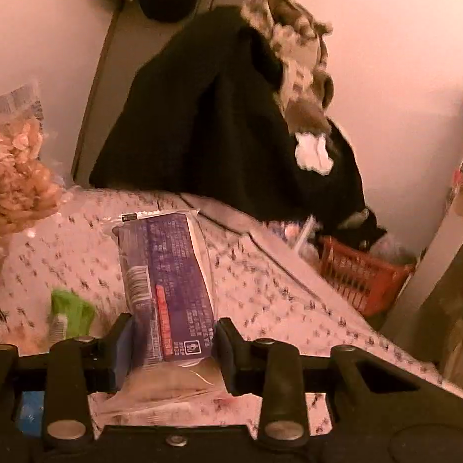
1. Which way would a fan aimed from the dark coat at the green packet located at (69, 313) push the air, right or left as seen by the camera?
left
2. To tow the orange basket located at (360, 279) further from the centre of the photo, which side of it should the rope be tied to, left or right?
right
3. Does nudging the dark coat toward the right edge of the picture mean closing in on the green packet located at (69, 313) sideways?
no
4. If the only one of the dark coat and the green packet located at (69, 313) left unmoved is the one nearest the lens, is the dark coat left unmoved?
no
